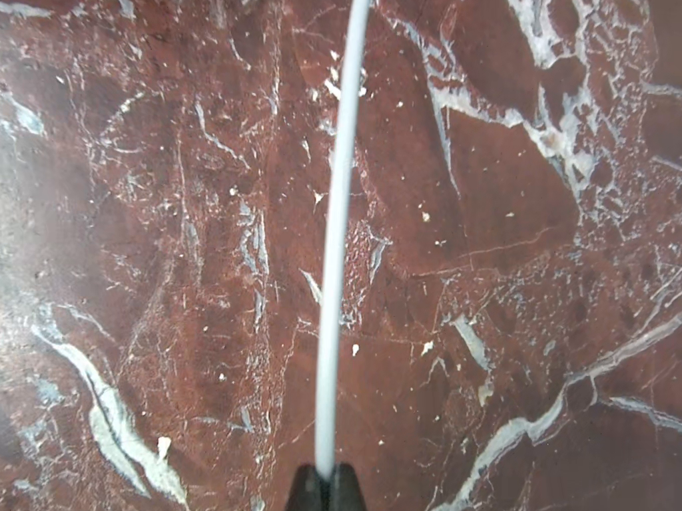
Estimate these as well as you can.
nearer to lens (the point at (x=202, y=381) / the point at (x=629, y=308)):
The point at (x=202, y=381)
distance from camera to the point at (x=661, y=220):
0.28 m
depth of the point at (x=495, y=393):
0.26 m
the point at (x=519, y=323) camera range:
0.26 m
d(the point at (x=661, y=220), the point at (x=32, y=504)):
0.37 m
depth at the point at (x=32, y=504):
0.20 m
